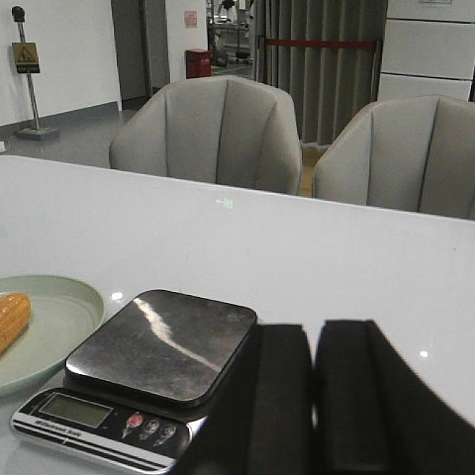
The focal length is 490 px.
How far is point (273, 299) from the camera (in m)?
0.599
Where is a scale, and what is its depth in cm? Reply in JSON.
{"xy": [139, 393], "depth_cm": 40.0}
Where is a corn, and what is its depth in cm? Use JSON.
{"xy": [9, 312], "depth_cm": 48.2}
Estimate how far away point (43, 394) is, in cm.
40.8
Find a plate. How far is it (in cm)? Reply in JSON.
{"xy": [68, 309], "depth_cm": 54.8}
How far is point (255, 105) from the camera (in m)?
1.224
